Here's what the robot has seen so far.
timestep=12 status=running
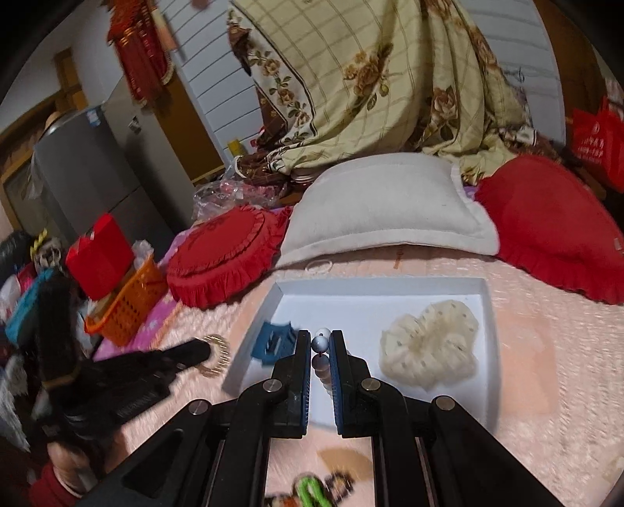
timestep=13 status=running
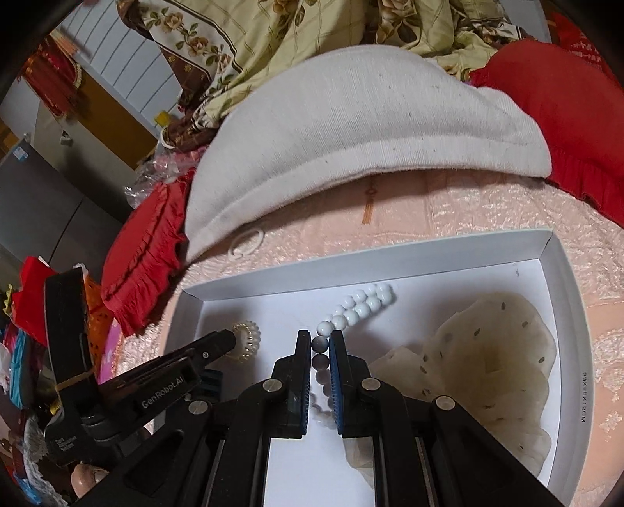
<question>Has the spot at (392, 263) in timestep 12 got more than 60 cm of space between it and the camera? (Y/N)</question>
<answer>N.</answer>
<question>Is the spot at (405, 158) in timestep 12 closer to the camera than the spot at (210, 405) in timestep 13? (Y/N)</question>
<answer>N.</answer>
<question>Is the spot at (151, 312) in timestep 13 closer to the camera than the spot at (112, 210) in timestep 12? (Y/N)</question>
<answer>Y.</answer>
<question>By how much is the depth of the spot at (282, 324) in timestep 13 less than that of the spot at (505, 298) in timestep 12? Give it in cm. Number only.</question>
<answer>6.5</answer>
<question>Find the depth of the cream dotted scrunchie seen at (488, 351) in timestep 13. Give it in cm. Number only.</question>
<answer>8.9</answer>
